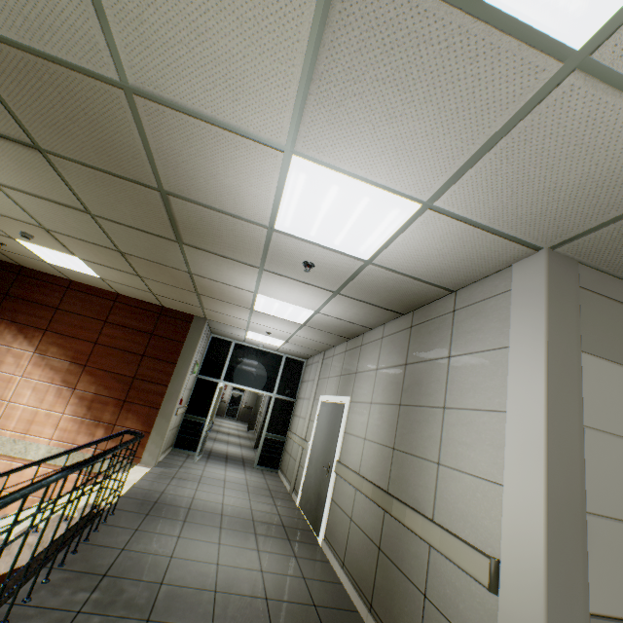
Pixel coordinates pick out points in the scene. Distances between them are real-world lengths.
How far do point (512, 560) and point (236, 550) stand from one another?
324cm

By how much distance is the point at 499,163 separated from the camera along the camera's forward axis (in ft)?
5.65

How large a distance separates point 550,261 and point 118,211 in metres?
4.02

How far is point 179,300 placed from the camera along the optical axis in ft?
20.9

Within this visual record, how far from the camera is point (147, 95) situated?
187cm

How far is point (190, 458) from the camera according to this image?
7887 mm

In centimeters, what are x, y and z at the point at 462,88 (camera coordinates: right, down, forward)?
(69, -101, 141)

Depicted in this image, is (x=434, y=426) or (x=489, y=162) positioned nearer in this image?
(x=489, y=162)

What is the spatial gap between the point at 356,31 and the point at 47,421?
8.10 meters

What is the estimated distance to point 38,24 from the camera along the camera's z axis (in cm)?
160

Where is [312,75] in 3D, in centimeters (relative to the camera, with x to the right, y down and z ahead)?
(1, -115, 151)

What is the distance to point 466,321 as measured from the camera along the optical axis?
116 inches

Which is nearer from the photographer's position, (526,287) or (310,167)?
(310,167)

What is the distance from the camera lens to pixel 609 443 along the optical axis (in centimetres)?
203

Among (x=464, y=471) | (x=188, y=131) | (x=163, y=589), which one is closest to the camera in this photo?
(x=188, y=131)

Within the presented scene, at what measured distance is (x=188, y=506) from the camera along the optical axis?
482 cm

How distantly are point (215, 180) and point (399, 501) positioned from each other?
3363 millimetres

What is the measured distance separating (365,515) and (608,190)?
3.78m

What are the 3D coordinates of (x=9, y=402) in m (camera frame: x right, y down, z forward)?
(-5.98, 1.80, 6.16)

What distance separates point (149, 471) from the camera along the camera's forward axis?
6.05m

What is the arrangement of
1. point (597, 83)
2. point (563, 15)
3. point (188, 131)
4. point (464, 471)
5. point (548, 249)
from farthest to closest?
point (464, 471) → point (548, 249) → point (188, 131) → point (597, 83) → point (563, 15)

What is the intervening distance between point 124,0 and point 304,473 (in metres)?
6.94

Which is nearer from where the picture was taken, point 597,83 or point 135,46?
point 597,83
